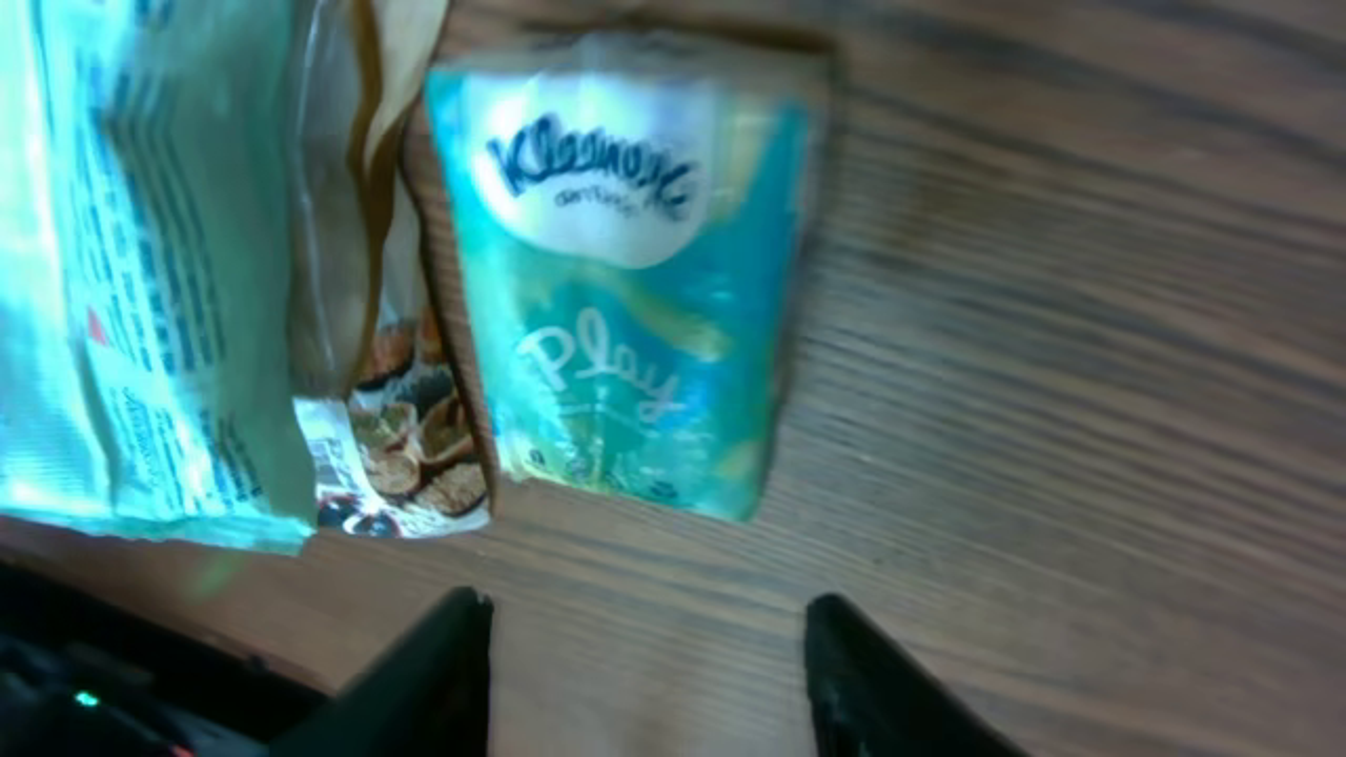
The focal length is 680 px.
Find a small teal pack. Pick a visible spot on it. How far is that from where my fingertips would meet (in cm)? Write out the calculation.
Where the fingertips would meet: pixel (665, 625), depth: about 9.5 cm
Small teal pack: pixel (627, 139), depth: about 8.6 cm
Ahead = object depth - fingertip depth = 8.6 - 9.5 = -0.9 cm
Right of the fingertips: about -0.5 cm
Down from the fingertips: about -6.5 cm
Straight-line distance = sqrt(ahead^2 + right^2 + down^2) = sqrt((-0.9)^2 + (-0.5)^2 + (-6.5)^2) = 6.6 cm
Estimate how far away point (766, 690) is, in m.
0.199
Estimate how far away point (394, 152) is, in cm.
12.4
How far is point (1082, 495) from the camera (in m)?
0.126
